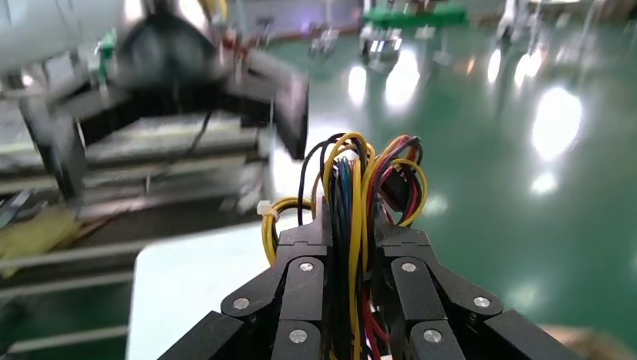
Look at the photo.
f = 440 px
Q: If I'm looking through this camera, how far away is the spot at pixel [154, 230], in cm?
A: Approximately 168.8 centimeters.
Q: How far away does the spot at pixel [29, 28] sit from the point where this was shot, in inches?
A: Roughly 19.1 inches.
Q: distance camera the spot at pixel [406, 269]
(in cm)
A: Roughly 11.2 centimeters from the viewpoint.
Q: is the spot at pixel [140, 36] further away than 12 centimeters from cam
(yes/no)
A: Yes.
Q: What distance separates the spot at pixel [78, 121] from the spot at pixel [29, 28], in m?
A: roughly 0.356 meters
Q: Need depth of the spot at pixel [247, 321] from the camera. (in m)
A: Roughly 0.095 meters from the viewpoint.
